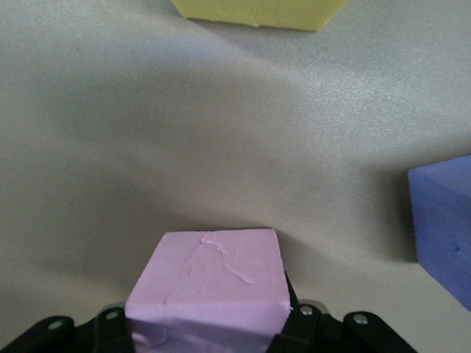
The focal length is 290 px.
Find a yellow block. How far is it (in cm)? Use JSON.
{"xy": [306, 15], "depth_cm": 11.6}
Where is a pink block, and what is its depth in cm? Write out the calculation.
Position in the image: (210, 293)
Edge pixels: (132, 291), (288, 291)
Apparent size = 288 - 132 = 156 px
True size ~ 6.2 cm
Distance from the camera = focal length * true size / apparent size = 290 * 6.2 / 156 = 11.5 cm
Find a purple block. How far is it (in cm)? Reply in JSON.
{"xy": [440, 185], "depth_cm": 12.7}
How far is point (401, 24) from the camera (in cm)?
13.1
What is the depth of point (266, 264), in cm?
12.7
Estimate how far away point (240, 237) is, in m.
0.153
